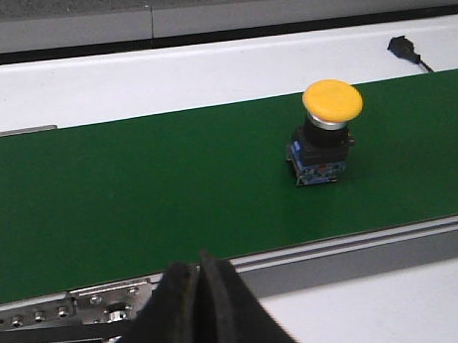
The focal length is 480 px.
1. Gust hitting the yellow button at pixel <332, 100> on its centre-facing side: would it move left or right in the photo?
right
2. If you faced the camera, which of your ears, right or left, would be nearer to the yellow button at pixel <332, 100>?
left
